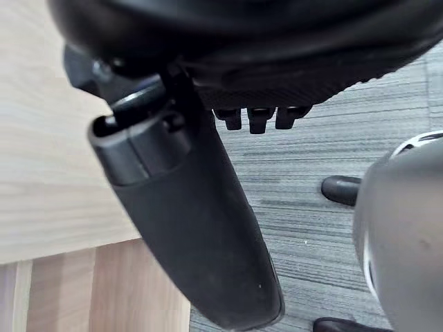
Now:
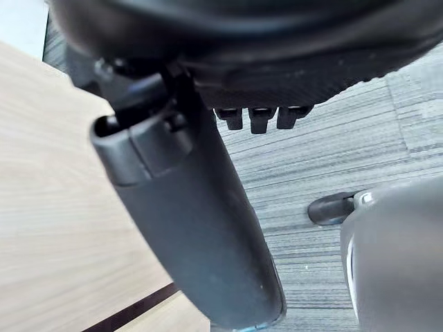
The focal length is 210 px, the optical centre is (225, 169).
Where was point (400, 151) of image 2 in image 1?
hidden
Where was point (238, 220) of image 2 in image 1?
on the gripper
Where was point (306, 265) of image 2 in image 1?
[306, 241]
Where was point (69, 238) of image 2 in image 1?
hidden
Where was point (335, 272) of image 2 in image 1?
[332, 251]
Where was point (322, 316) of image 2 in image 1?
[311, 288]
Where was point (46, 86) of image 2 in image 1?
hidden
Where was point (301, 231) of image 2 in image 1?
[308, 209]
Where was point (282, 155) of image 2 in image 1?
[304, 134]
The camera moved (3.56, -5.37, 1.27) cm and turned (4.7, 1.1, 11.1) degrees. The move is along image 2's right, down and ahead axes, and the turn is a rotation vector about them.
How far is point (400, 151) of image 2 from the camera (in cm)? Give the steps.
Same point in image 1: hidden, so can't triangulate
Estimated depth ≈ 50.1 cm
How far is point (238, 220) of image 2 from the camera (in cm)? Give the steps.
Same point in image 1: it moves with the camera, so can't triangulate
Estimated depth ≈ 6.0 cm
